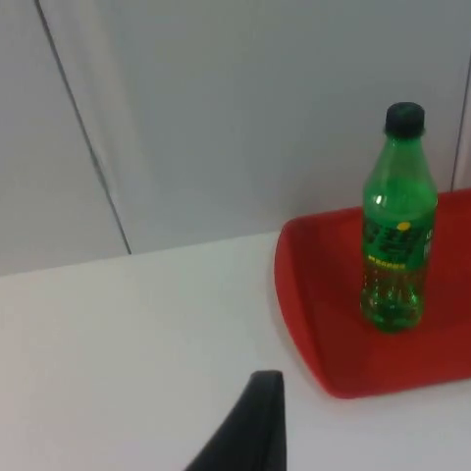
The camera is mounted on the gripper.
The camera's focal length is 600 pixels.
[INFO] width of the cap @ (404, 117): 3cm
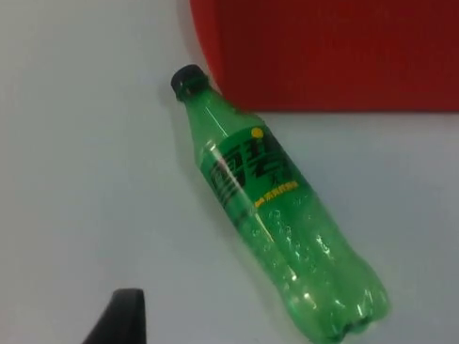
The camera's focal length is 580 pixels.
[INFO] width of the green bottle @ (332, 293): 6cm
